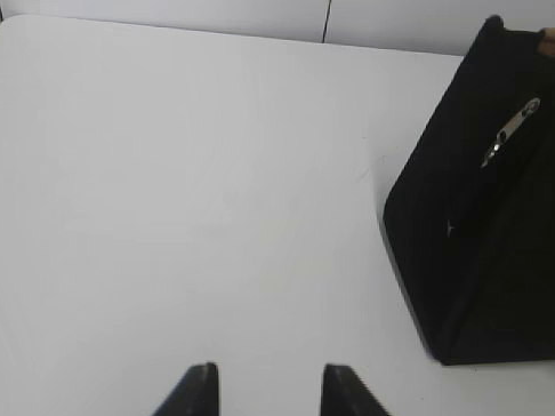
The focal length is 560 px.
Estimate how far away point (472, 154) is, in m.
0.343
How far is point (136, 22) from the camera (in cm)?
71.0
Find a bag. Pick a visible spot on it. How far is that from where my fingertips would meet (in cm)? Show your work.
Where the fingertips would meet: pixel (272, 410), depth ≈ 12.0 cm
Bag: pixel (504, 212), depth ≈ 31.7 cm
Ahead = object depth - fingertip depth = 31.7 - 12.0 = 19.7 cm
Right of the fingertips ≈ 13.4 cm
Down from the fingertips ≈ -5.9 cm
Total distance = √(ahead² + right² + down²) = √(19.7² + 13.4² + (-5.9)²) = 24.5 cm
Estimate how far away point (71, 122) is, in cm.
54.5
